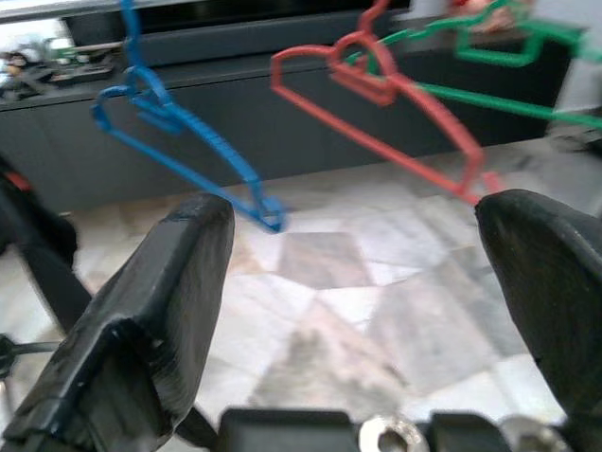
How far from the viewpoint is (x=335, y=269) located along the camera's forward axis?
1.174 meters

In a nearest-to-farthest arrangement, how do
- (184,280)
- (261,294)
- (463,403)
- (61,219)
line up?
(184,280) → (61,219) → (463,403) → (261,294)

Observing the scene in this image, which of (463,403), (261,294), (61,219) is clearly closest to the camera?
(61,219)

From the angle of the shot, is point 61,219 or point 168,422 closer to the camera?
point 168,422

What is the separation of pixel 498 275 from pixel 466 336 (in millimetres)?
977

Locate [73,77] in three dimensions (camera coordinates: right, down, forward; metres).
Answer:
(-0.612, -0.400, 1.022)

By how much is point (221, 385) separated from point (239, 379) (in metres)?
0.042

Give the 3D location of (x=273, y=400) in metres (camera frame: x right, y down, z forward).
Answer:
(-0.063, 0.398, 0.876)

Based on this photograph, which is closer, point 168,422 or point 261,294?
point 168,422

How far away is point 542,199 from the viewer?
3.19 inches

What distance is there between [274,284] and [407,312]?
1.277 ft

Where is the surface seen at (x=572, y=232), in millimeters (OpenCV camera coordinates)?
(48, 1, 67)

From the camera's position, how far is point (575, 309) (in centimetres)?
6.6

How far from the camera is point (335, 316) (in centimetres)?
103.6

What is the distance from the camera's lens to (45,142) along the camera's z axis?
0.992 m

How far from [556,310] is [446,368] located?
3.076 ft

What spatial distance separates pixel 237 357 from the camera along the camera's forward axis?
96.7cm

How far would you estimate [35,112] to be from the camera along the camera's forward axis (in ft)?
3.084

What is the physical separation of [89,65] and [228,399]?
99.2cm

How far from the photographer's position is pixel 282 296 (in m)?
1.110

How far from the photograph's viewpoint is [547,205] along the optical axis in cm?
7.8

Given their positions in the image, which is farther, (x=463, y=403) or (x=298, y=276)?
(x=298, y=276)

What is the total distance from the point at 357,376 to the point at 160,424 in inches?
35.77
